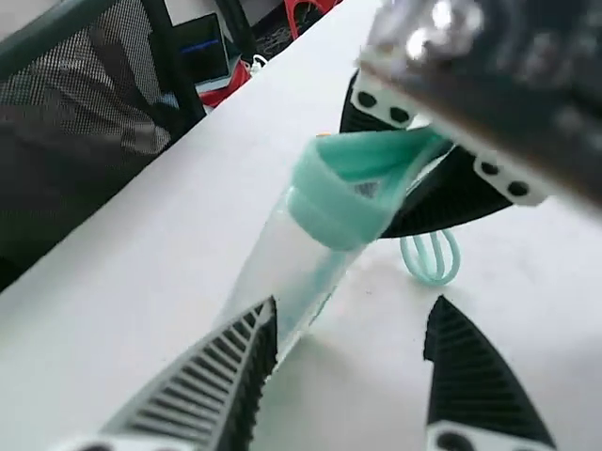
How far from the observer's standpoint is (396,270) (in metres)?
0.32

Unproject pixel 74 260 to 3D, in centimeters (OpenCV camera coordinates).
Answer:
(-26.1, 3.8, 49.1)

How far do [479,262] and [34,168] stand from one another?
51.3cm

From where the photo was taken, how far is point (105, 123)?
0.56 metres

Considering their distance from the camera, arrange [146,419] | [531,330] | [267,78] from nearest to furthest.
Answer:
[146,419] < [531,330] < [267,78]

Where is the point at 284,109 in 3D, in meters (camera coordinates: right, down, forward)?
(-0.021, -0.142, 0.510)

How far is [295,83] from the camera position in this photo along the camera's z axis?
1.760ft

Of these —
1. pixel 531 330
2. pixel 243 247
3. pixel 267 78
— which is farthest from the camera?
pixel 267 78

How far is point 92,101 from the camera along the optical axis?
53.8cm

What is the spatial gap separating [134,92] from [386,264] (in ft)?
1.44

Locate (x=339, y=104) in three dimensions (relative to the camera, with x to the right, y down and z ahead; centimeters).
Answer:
(4.2, -13.7, 47.4)

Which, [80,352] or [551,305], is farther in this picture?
[80,352]

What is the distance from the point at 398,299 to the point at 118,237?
1.094 feet

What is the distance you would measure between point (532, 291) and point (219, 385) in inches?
9.65

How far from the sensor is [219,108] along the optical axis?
57.4 cm

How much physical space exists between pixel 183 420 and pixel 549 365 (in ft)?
0.77

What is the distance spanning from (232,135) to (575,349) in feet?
1.34

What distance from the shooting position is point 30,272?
20.14 inches

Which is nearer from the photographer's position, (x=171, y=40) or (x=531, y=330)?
(x=531, y=330)

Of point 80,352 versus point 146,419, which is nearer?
point 146,419

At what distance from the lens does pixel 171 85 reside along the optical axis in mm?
616

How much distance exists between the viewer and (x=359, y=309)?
314 mm

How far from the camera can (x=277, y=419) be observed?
0.945ft
